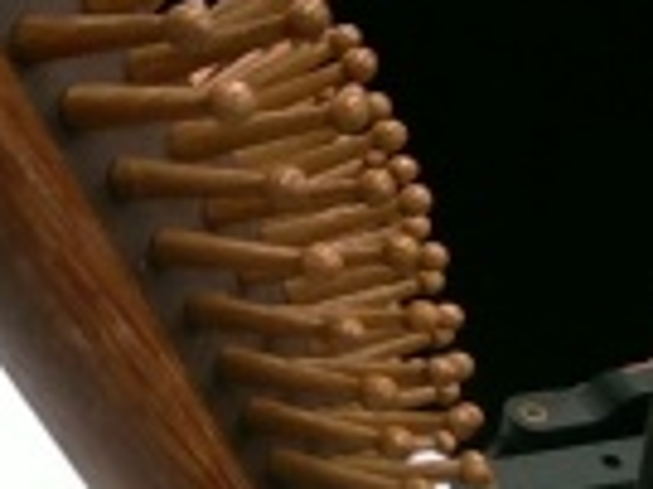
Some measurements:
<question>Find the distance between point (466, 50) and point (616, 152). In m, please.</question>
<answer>Somewhere around 0.19 m.</answer>
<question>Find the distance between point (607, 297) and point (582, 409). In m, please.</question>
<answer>Somewhere around 1.06 m.</answer>
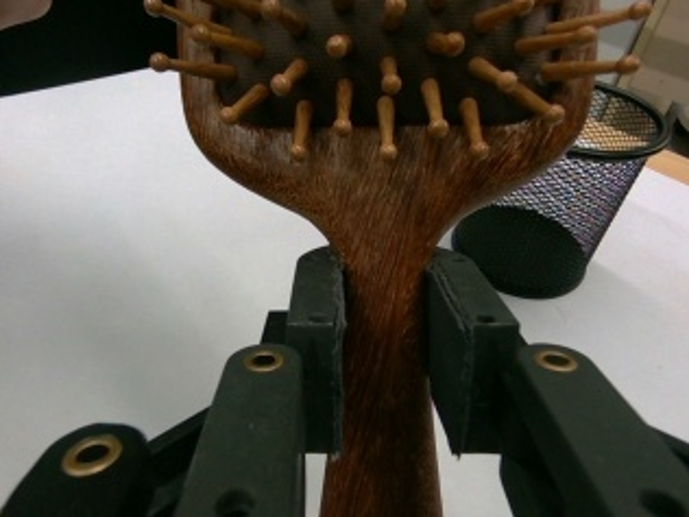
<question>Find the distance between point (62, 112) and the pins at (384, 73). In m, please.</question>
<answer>Somewhere around 0.42 m.</answer>
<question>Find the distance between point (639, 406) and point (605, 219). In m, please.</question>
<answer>Somewhere around 0.09 m.</answer>
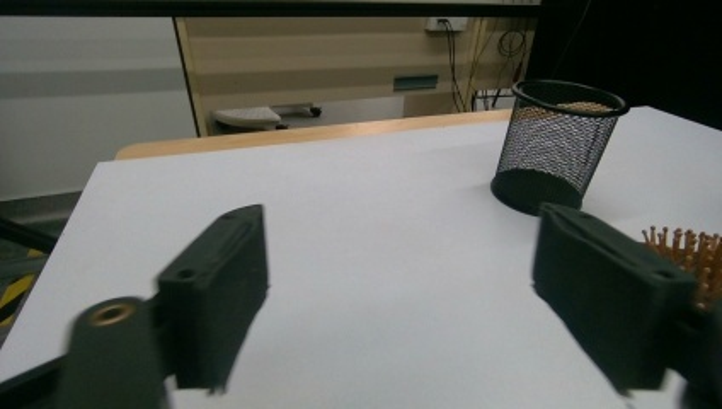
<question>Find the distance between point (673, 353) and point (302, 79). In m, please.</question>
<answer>Somewhere around 1.51 m.</answer>
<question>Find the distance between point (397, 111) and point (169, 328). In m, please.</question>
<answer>Somewhere around 2.33 m.</answer>
